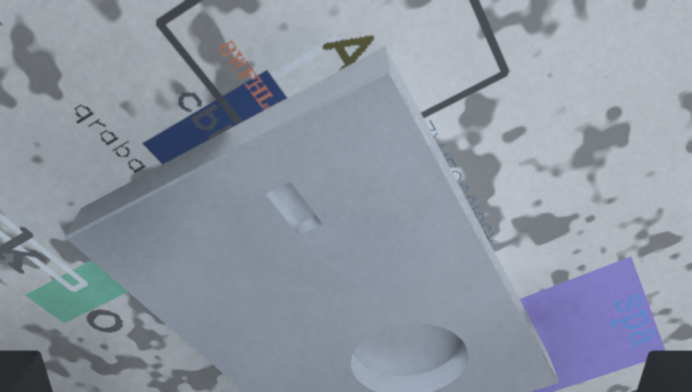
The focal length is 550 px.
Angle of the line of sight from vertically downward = 37 degrees
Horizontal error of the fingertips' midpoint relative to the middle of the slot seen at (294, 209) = 24 mm
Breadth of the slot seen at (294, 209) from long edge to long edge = 6 mm
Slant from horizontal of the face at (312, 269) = 0 degrees
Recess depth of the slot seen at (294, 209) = 4 mm
